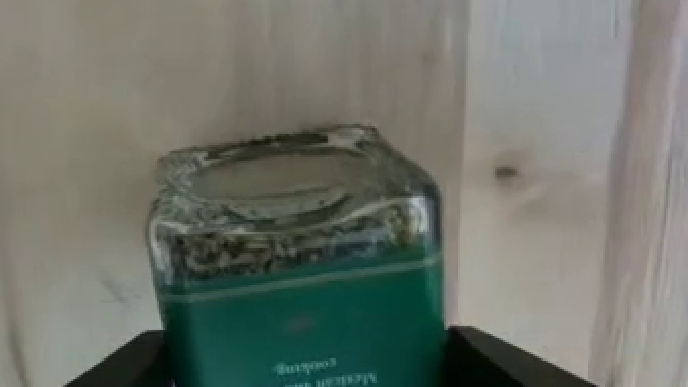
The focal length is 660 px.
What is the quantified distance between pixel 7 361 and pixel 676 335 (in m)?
0.15

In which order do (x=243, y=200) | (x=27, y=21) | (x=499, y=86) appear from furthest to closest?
(x=499, y=86) → (x=27, y=21) → (x=243, y=200)

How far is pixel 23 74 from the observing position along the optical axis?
116 millimetres

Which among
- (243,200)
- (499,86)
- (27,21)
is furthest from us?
(499,86)

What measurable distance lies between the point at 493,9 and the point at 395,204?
59mm

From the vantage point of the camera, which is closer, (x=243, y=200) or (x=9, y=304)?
(x=243, y=200)

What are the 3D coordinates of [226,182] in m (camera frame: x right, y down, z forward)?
(-0.018, -0.002, 0.100)

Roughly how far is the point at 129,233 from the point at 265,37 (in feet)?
0.15

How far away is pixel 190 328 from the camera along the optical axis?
86mm

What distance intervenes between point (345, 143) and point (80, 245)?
2.27 inches

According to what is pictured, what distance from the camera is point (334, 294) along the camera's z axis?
8.8cm

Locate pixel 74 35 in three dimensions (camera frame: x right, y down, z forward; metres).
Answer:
(-0.049, -0.028, 0.116)

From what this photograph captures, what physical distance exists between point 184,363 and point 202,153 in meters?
0.04

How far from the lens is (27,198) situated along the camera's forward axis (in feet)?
0.40

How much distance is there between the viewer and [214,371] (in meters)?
0.09

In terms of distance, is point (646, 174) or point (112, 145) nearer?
point (112, 145)

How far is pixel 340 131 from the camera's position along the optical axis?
12.5 cm

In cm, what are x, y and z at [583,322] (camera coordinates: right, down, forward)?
(5.4, 3.0, 15.8)

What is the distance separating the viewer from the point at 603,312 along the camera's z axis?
0.16 meters

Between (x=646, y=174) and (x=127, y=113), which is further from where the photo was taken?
(x=646, y=174)

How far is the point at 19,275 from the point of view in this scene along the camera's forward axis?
0.13 metres

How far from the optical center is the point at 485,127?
0.453 ft

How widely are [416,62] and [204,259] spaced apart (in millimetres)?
66
